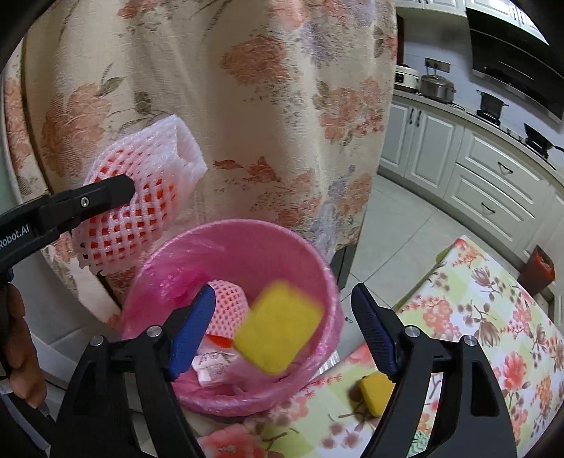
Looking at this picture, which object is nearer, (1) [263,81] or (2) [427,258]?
(1) [263,81]

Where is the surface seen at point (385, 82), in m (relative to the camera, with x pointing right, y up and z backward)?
(0.221, 0.327, -0.350)

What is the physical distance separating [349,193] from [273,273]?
0.28m

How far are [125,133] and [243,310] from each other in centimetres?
28.8

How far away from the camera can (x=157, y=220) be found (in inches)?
4.65

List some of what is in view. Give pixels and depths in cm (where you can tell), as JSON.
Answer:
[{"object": "flowered chair cover", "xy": [247, 106], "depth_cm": 23.5}, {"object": "pink foam net", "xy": [227, 306]}, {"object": "floral tablecloth", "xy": [494, 335]}, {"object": "bin", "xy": [282, 242], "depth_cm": 28.4}]

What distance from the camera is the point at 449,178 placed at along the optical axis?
119.1cm

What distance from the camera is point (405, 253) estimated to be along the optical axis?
1.11 metres

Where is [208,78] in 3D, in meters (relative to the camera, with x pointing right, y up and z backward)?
(-0.090, 0.187, -0.203)

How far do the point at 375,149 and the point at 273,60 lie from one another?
34.4cm

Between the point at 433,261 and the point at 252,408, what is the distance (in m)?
1.28

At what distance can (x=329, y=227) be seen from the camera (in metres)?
0.49

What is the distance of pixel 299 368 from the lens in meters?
0.15

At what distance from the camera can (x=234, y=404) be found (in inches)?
4.98

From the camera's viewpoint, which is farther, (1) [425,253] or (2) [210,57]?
(1) [425,253]

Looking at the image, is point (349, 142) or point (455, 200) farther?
point (455, 200)

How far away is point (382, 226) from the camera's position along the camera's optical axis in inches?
50.87

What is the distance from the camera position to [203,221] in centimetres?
31.8
